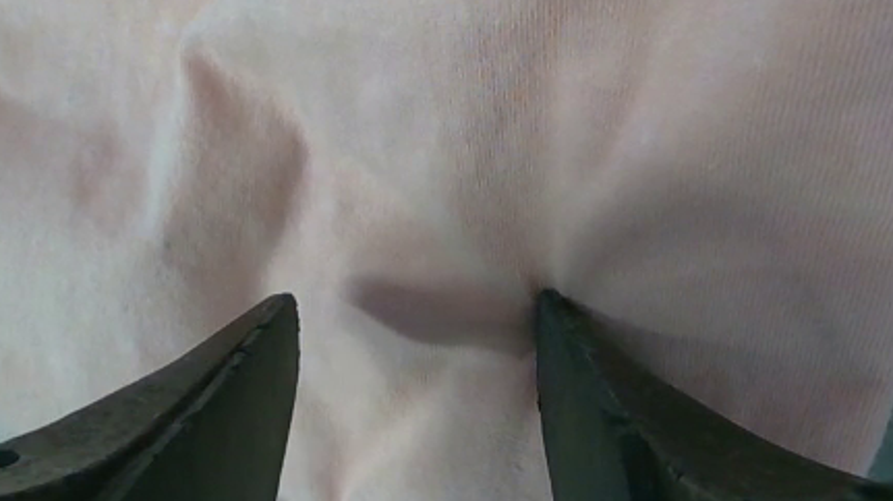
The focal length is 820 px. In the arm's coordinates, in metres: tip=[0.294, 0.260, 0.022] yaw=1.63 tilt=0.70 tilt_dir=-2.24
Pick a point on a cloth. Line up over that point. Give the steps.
Cloth: at (409, 23)
Going straight down, the gripper lands at: (426, 308)
Error right in the picture: about -0.002 m
Error up in the picture: about 0.053 m
Picture right, in the arm's axes = (cos(yaw), sin(yaw)) = (cos(1.63), sin(1.63)) = (-0.059, 0.998)
Picture up, in the arm's axes = (-sin(yaw), cos(yaw)) = (-0.998, -0.059)
Move = error right * picture right + error up * picture up = -0.002 * (-0.059, 0.998) + 0.053 * (-0.998, -0.059) = (-0.053, -0.005) m
Goal = tip + move = (0.294, 0.260) + (-0.053, -0.005) = (0.241, 0.255) m
Distance to move = sqrt((-0.053)^2 + (-0.005)^2) = 0.053 m
Lined up before the move (within 0.02 m)? 0.053 >= 0.02, so no
